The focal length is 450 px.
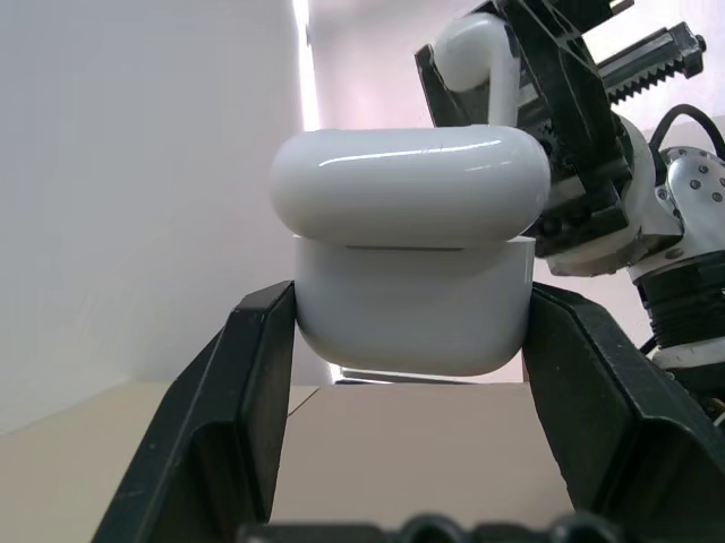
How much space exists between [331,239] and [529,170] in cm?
3.6

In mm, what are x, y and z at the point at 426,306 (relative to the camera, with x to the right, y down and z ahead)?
(13, 6, 89)

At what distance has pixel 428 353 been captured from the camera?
0.295 ft

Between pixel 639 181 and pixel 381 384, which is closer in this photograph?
pixel 639 181

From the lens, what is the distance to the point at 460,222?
0.074 m

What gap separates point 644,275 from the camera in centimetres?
25.1

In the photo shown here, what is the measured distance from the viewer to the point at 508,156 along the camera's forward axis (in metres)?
0.070

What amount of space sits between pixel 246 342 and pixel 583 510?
59 mm

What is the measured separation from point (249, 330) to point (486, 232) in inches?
1.69

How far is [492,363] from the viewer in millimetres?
87

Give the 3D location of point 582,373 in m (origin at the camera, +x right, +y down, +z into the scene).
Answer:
(0.033, 0.015, 0.067)

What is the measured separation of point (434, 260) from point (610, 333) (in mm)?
33

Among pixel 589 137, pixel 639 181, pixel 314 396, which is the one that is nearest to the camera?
pixel 589 137

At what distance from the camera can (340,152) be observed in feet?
0.243

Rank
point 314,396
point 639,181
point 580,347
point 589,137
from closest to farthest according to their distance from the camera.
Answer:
point 580,347 < point 589,137 < point 639,181 < point 314,396

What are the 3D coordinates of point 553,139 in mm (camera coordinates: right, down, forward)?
(48, -34, 113)

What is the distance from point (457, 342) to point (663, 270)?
20.1 centimetres

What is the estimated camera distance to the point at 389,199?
0.073 m

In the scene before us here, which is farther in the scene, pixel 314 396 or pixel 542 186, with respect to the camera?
pixel 314 396

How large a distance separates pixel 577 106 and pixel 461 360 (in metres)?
0.067

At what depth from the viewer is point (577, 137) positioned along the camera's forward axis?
0.354ft

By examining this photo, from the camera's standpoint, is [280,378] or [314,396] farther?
[314,396]

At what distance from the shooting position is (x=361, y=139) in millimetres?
74
